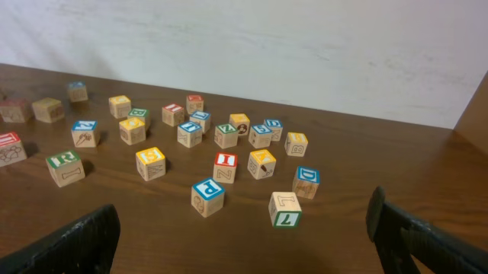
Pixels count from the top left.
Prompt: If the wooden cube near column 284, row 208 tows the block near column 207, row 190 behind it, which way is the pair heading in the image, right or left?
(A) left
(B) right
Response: (B) right

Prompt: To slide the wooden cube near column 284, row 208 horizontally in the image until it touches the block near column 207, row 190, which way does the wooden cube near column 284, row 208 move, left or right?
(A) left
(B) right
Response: (A) left

